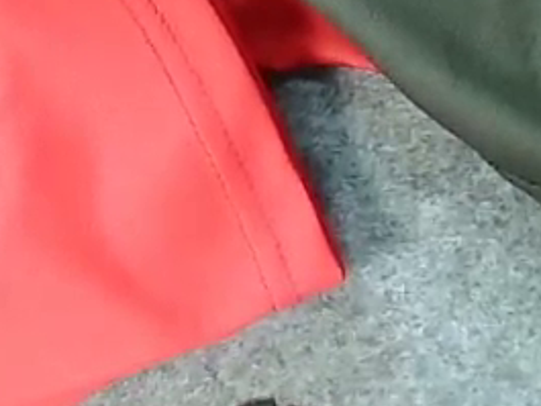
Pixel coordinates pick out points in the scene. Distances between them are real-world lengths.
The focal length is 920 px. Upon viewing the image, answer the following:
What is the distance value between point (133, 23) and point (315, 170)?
56mm

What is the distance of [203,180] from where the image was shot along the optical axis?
8.04 inches

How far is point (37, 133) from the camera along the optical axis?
0.209m

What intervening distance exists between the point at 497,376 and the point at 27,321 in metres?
0.106

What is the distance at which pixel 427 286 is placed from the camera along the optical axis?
214 mm

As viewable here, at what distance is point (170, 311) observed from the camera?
0.668 ft

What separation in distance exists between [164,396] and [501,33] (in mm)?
125

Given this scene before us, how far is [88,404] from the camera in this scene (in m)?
0.248

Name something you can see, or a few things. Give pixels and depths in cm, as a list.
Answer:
- red garment [27, 127]: 20.9 cm

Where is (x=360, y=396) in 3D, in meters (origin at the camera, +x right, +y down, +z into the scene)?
(0.022, 0.047, 0.218)

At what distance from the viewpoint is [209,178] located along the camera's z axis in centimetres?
20.4

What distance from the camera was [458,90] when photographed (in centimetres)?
17.4

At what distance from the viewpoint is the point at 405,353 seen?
0.215m

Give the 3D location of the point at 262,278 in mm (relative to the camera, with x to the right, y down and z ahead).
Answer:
(-2, 17, 202)

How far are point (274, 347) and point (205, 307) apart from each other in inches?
1.24
